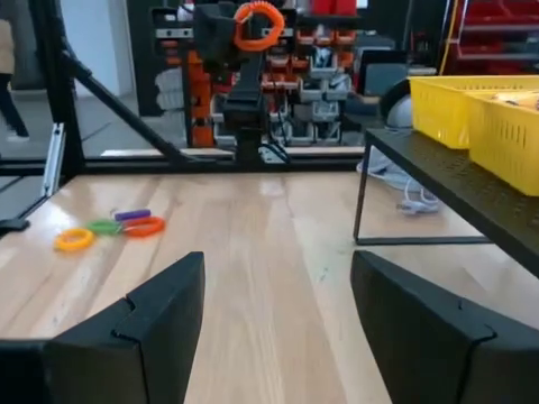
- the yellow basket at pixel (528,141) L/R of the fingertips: right
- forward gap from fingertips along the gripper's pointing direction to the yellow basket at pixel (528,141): 13.2 cm
